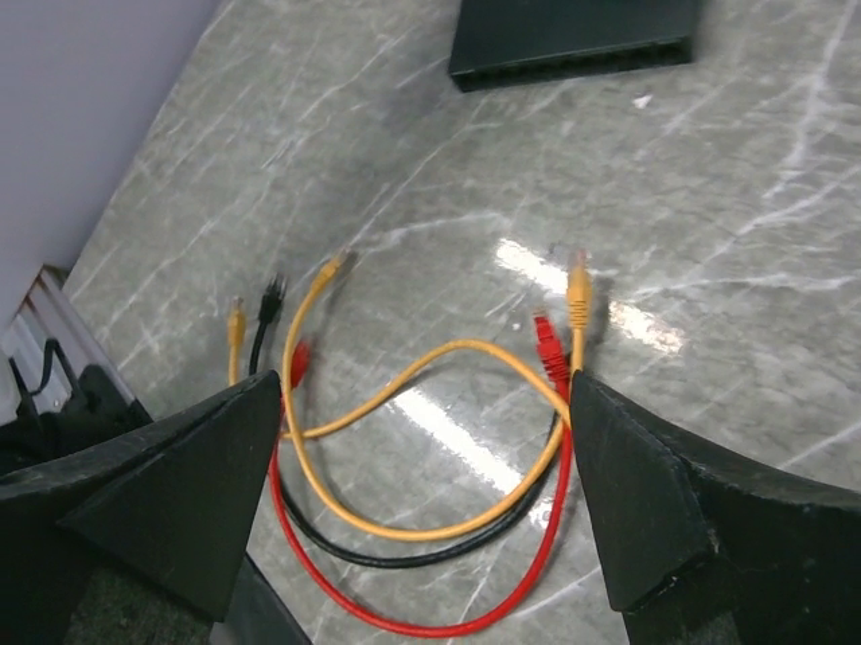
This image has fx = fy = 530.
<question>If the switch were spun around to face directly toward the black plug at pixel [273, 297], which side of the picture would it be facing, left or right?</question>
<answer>left</answer>
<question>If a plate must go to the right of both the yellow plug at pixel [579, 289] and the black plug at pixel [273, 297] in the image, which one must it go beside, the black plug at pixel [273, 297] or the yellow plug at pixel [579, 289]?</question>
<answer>the yellow plug</answer>
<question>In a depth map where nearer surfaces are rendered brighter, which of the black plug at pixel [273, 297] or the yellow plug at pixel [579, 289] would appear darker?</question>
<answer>the black plug</answer>
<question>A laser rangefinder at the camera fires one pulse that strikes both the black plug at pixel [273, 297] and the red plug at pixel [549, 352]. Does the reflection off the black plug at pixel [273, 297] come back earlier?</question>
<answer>no</answer>
